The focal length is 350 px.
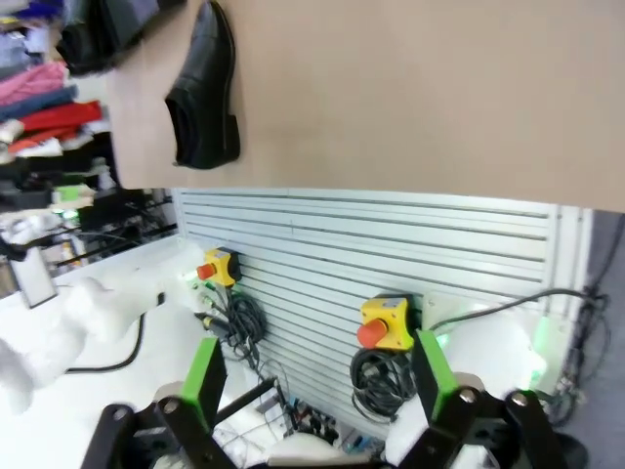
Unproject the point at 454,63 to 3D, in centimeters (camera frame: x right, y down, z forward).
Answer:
(13.5, -16.9, 29.0)

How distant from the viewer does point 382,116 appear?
14.26 inches

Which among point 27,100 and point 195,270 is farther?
point 27,100

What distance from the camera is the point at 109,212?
106.85 inches

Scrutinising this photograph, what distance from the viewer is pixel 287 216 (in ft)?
2.361

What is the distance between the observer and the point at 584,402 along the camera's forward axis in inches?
40.19

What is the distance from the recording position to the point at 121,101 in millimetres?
822

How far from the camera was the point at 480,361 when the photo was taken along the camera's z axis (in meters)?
0.450

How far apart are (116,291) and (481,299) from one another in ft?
2.657

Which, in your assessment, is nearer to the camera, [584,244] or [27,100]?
[584,244]

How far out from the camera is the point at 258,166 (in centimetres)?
52.2

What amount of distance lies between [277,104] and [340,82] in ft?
0.357

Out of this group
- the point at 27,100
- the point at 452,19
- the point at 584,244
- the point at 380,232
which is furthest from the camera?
the point at 27,100

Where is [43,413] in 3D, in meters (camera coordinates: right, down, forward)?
(-1.158, 0.740, 1.070)

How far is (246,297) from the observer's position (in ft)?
3.013

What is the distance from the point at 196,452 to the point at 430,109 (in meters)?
0.342

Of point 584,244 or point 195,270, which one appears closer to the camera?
point 584,244

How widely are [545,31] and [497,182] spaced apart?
5.98 inches

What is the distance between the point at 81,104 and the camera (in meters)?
1.610

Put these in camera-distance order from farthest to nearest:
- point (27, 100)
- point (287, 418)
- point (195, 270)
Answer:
point (27, 100) → point (195, 270) → point (287, 418)

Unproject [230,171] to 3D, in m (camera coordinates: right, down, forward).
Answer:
(-0.136, -0.116, 0.572)

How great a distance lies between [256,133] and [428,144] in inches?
10.46

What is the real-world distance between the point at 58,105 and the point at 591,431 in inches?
120.99
